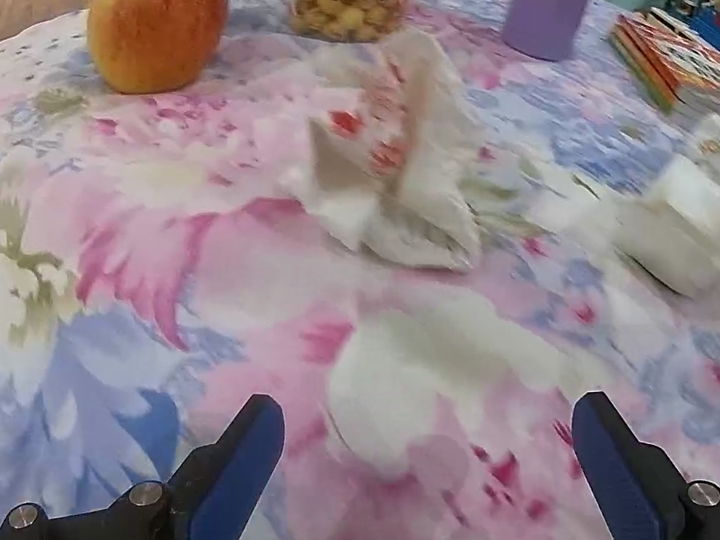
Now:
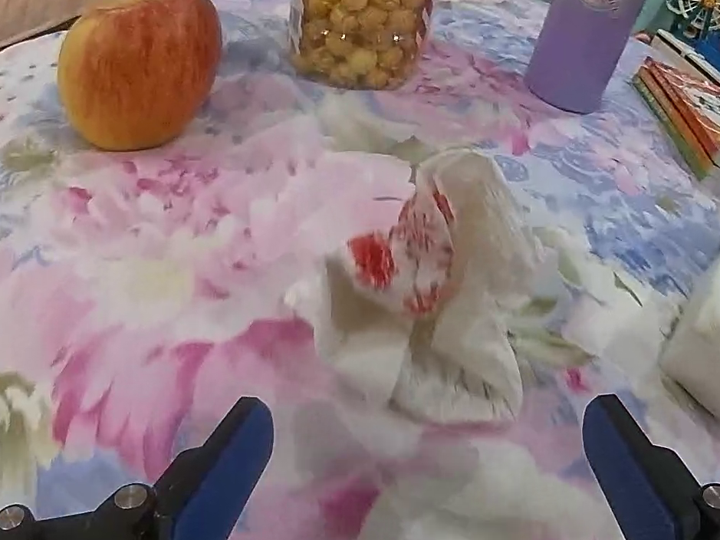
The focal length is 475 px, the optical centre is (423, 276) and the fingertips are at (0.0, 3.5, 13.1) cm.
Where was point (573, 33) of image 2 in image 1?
out of view
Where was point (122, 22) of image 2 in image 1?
out of view
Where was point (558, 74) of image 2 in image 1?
[528, 26]
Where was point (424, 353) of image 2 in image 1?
[394, 211]
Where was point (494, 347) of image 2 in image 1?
[447, 192]
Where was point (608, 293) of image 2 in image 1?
[566, 187]
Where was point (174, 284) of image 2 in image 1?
[188, 176]
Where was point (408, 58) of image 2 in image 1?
[391, 16]
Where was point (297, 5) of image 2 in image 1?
out of view
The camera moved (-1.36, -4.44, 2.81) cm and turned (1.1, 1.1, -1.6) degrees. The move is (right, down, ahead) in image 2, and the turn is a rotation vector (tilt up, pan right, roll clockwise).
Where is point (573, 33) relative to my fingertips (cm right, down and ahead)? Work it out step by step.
Same point in image 1: out of view, so can't triangulate
Estimated depth ≈ 27.9 cm
Right of the camera ≈ 10.2 cm
Down from the camera ≈ -16.5 cm
From the fingertips = (right, down, depth) - fingertips = (10.2, -16.5, 27.9) - (0.0, 3.5, 13.1) = (10.2, -20.0, 14.8) cm
Would closing now pinch that exact spot? no
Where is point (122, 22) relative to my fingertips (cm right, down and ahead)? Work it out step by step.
Same point in image 1: out of view, so can't triangulate
Estimated depth ≈ 15.5 cm
Right of the camera ≈ -13.2 cm
Down from the camera ≈ -11.2 cm
From the fingertips = (right, down, depth) - fingertips = (-13.2, -11.2, 15.5) - (0.0, 3.5, 13.1) = (-13.2, -14.7, 2.4) cm
Would closing now pinch that exact spot? no
